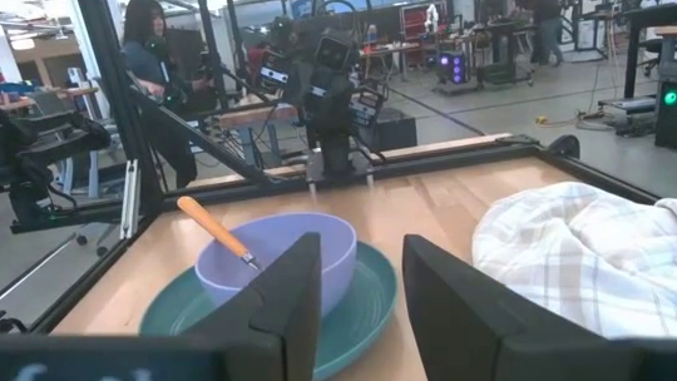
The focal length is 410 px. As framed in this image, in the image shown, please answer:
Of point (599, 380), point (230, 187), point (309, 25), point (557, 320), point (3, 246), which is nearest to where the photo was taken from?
point (599, 380)

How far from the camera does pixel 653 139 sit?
3.30 metres

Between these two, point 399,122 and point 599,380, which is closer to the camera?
point 599,380

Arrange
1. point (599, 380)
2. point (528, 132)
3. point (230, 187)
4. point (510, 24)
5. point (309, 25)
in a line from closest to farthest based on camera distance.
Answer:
point (599, 380)
point (309, 25)
point (230, 187)
point (528, 132)
point (510, 24)

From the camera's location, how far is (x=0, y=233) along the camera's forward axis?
3195mm

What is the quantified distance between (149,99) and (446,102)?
5.07 m

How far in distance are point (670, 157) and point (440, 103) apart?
2786 millimetres

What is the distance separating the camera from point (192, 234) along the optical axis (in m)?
0.66

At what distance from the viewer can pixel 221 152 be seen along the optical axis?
2.464 feet

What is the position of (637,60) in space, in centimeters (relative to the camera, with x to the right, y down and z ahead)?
(273.7, -118.9, 377.4)

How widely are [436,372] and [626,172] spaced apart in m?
3.30

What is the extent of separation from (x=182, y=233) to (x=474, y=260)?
462 mm

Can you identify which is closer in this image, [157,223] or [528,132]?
[157,223]

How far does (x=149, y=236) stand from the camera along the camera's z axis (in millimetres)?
678

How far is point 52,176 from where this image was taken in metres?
0.78

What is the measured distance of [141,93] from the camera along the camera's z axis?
28.15 inches

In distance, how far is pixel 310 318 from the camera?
8.2 centimetres

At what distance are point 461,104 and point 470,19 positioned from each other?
3.516 ft

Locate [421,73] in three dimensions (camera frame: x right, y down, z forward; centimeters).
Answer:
(109.3, -154.5, 539.3)

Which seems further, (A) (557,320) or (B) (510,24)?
(B) (510,24)

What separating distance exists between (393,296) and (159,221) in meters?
0.53

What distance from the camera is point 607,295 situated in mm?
311

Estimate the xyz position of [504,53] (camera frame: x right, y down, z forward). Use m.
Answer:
(2.143, -1.775, 5.301)
